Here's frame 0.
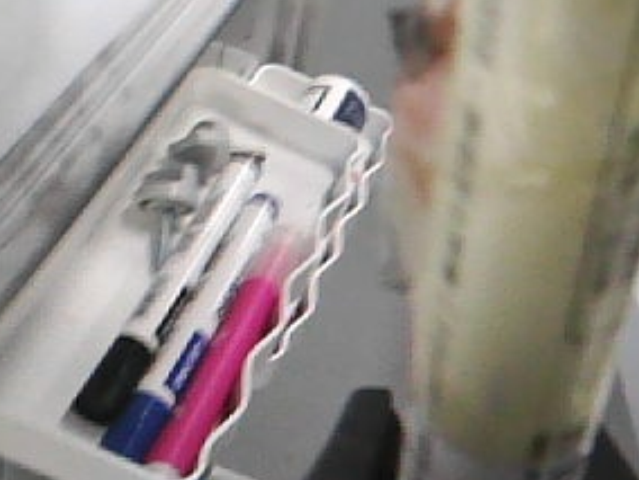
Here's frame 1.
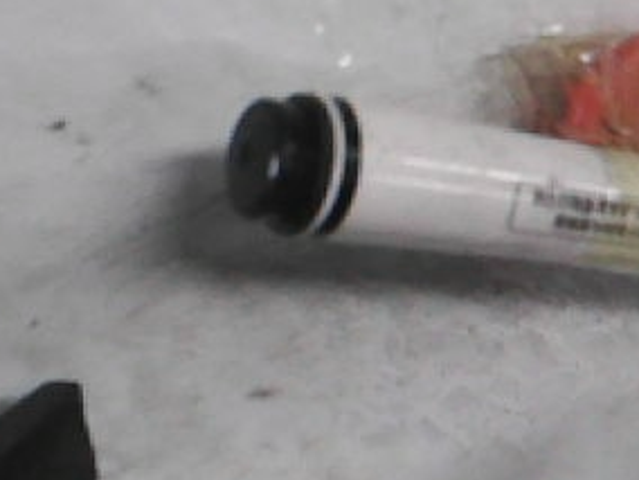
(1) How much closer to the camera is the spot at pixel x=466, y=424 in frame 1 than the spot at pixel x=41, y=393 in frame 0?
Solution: 9.6 inches
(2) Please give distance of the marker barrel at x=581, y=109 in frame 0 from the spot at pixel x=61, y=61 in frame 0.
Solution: approximately 9.3 inches
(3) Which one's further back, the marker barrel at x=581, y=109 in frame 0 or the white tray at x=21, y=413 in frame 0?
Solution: the white tray
